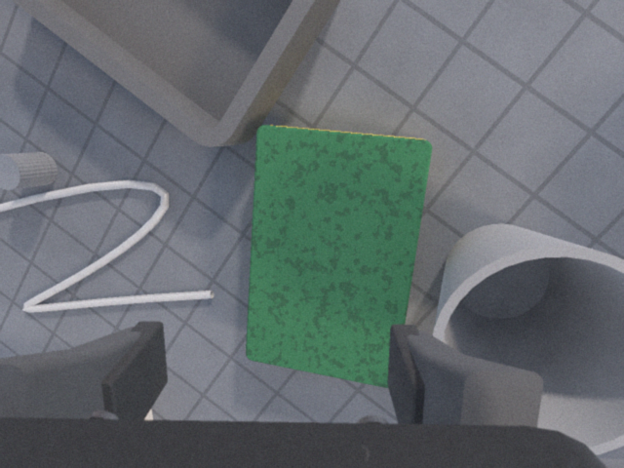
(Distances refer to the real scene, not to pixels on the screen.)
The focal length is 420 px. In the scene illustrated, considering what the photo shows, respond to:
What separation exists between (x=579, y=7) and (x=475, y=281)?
12.4 cm

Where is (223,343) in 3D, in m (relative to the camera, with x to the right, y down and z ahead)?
(-0.049, 0.061, 0.234)

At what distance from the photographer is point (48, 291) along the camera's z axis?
247mm

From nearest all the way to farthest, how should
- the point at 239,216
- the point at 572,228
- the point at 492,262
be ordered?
the point at 492,262, the point at 572,228, the point at 239,216

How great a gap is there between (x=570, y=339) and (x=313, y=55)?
0.516ft

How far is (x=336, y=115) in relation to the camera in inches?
7.59

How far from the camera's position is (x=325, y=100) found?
192 millimetres

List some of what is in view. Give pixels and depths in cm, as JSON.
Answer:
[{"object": "sponge", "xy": [332, 248], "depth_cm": 18.1}, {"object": "cup", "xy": [543, 323], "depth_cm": 17.7}, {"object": "cap", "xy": [26, 170], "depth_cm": 21.3}]

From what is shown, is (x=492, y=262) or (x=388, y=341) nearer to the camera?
(x=492, y=262)

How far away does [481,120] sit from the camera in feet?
0.591

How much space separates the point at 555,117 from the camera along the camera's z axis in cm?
17.4

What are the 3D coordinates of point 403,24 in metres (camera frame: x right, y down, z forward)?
(0.039, -0.088, 0.178)

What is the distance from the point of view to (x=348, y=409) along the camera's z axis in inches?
8.92

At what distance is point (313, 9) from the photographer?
0.530 ft

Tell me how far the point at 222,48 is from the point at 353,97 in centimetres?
6.5

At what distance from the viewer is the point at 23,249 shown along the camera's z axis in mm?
249

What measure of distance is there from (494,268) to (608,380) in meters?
0.061

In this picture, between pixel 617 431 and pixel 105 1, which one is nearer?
pixel 617 431
